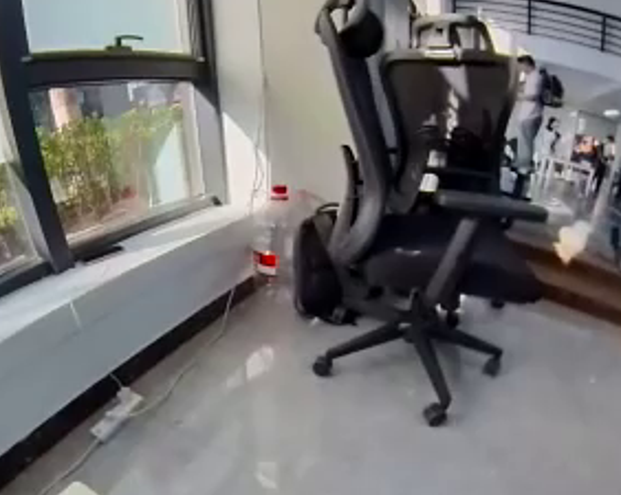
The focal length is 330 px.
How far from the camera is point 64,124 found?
3.405 ft

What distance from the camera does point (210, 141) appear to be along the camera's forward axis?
1602 millimetres

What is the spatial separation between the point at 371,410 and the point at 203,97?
148.9cm

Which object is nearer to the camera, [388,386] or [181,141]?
[388,386]

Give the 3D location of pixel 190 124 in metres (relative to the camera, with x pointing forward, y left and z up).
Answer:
(1.585, 0.549, 0.618)

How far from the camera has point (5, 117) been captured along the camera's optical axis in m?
0.762

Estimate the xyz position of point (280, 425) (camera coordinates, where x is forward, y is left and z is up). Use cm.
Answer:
(82.6, 7.2, -48.8)

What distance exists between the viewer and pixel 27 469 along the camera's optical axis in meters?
0.568

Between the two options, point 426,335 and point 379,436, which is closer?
point 379,436

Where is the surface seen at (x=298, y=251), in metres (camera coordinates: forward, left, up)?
(1.326, 0.046, -0.016)

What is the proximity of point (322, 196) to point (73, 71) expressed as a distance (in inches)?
40.46

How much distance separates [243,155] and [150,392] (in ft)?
3.701

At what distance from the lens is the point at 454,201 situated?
27.90 inches

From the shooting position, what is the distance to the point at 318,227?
131.1 centimetres

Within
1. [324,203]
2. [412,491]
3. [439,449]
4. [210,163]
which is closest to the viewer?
[412,491]

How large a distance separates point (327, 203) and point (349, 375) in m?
0.719

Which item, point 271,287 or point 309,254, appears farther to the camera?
point 271,287

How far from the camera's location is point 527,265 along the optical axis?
0.850m

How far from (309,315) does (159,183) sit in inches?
36.71

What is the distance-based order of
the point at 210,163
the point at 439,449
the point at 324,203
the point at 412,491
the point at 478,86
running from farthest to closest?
1. the point at 210,163
2. the point at 324,203
3. the point at 478,86
4. the point at 439,449
5. the point at 412,491

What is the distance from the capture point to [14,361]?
0.590m

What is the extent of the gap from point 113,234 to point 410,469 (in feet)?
4.203

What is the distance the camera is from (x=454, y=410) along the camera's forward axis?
92.0 centimetres
